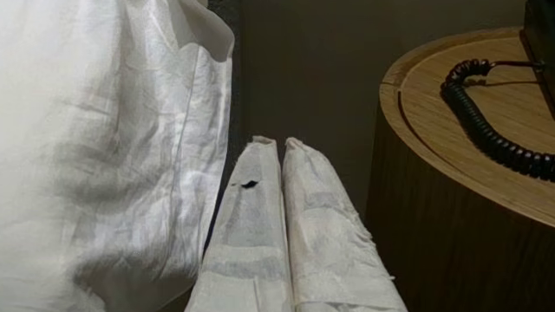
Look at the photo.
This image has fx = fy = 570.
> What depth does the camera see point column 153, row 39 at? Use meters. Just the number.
0.467
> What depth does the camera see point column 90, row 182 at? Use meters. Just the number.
0.329
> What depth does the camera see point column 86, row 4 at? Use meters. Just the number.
0.422
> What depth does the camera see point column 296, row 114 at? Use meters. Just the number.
0.853
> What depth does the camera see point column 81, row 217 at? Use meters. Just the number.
0.310
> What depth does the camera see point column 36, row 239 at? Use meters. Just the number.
0.284
